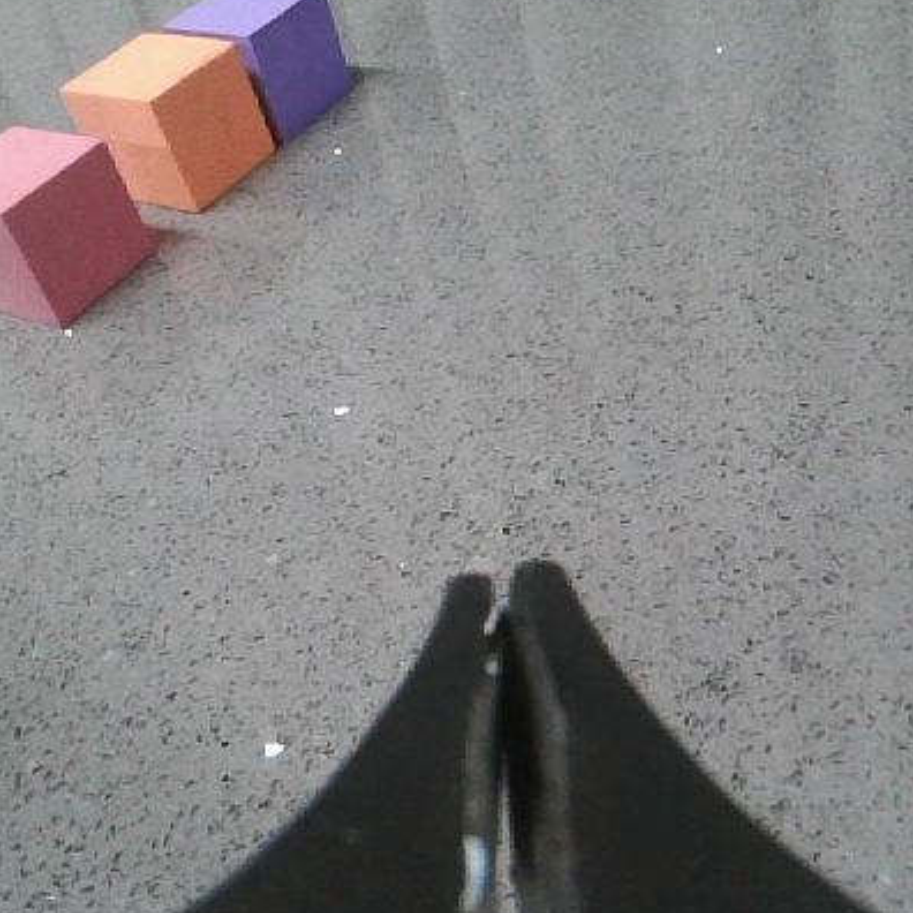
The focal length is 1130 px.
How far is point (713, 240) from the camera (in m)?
0.45
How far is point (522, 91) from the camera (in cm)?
58.2
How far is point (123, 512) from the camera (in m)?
0.39
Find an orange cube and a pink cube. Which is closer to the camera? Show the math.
Orange cube: at (169, 100), depth ~ 51.7 cm
Pink cube: at (35, 222), depth ~ 46.6 cm
Depths: 46.6 < 51.7
Answer: pink cube
